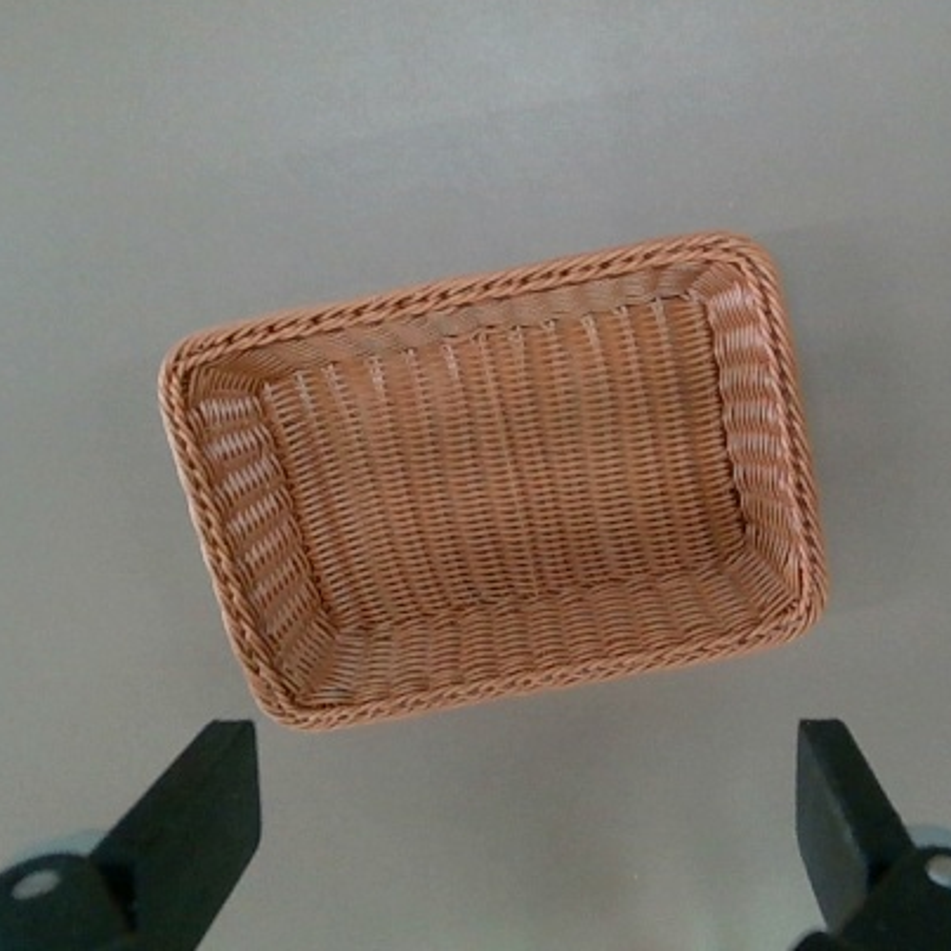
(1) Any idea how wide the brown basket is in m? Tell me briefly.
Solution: The real-world width of the brown basket is close to 0.244 meters.
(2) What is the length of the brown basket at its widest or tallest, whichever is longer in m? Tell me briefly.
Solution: The maximum extent of the brown basket is roughly 0.345 meters.
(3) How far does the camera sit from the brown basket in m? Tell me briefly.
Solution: From the lens, the brown basket is about 0.569 meters away.
